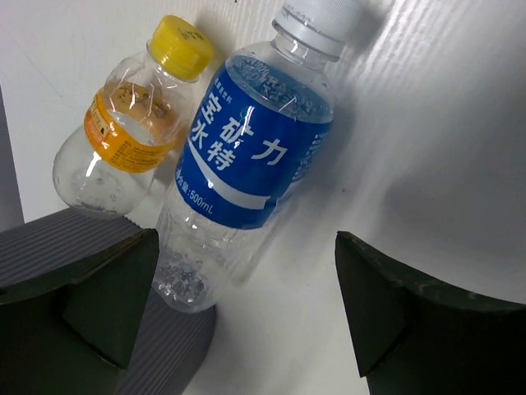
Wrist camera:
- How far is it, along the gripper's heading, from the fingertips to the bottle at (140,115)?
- About 7.5 centimetres
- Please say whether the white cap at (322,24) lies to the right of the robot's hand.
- Yes
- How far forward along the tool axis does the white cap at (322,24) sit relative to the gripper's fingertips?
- About 5.2 centimetres
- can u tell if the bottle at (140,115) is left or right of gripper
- Left
